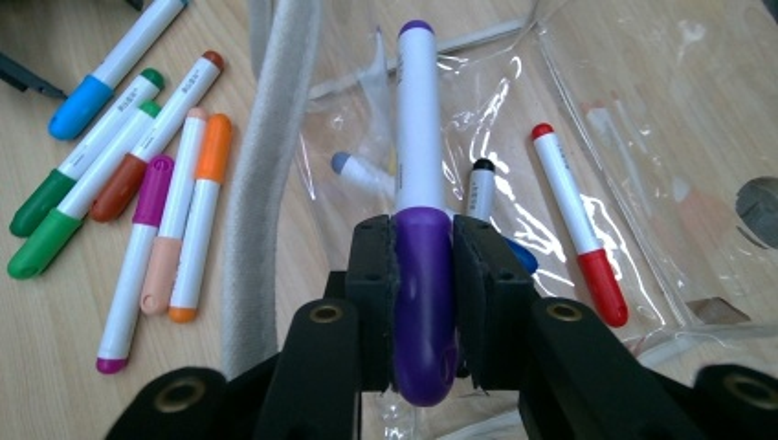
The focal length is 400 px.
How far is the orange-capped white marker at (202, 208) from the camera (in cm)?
25.0
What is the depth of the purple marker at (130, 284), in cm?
23.9
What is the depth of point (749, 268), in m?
0.259
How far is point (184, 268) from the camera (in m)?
0.240
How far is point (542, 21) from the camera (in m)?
0.292
